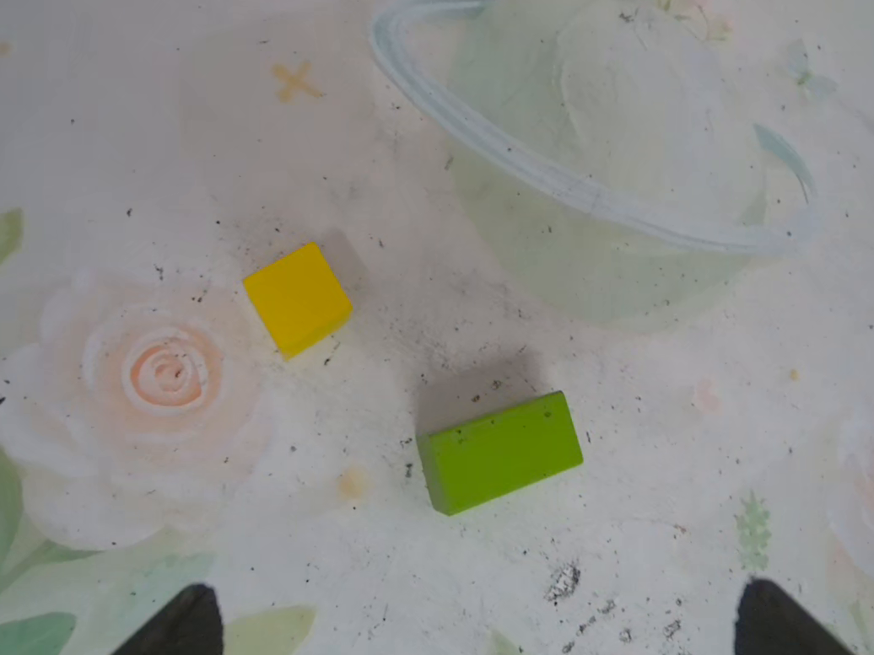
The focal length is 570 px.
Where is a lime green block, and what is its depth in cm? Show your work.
Position in the image: (516, 446)
Edge pixels: (426, 479), (574, 429)
Size in the image = sqrt((574 - 426)^2 + (479 - 429)^2) = 156 px
True size: about 6.3 cm
Distance from the camera = focal length * true size / size in the image = 570 * 6.3 / 156 = 23.0 cm
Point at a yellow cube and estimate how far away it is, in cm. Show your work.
Position in the image: (303, 305)
Edge pixels: (277, 261), (322, 338)
Size in the image = sqrt((322 - 277)^2 + (338 - 261)^2) = 89 px
True size: about 3.2 cm
Distance from the camera = focal length * true size / size in the image = 570 * 3.2 / 89 = 20.5 cm
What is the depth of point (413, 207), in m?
0.27
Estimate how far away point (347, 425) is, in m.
0.24
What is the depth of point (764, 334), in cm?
31.5
